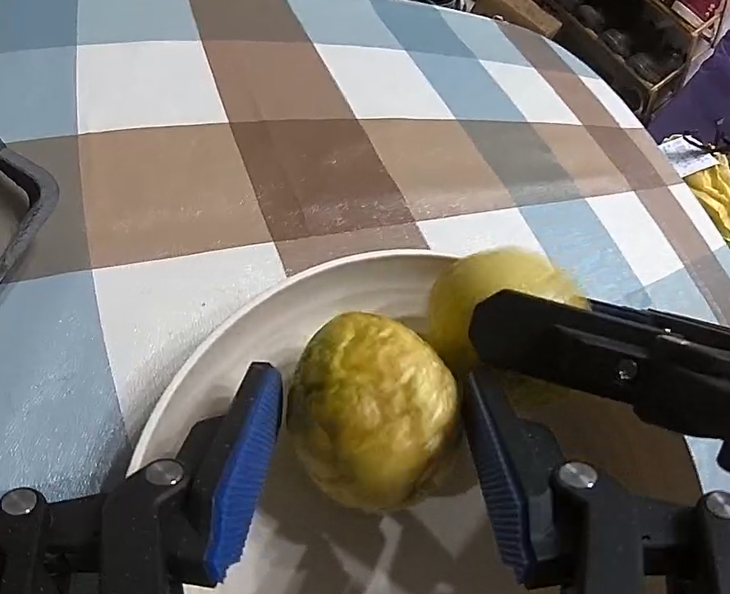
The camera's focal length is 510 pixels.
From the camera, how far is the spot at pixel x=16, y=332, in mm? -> 129 mm
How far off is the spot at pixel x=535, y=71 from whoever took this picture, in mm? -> 356 mm
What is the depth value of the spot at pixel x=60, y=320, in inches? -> 5.4 in
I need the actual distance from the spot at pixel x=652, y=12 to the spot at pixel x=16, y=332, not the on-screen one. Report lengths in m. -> 1.725 m
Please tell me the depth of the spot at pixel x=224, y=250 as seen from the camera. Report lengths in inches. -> 6.8 in
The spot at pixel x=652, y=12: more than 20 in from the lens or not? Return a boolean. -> True
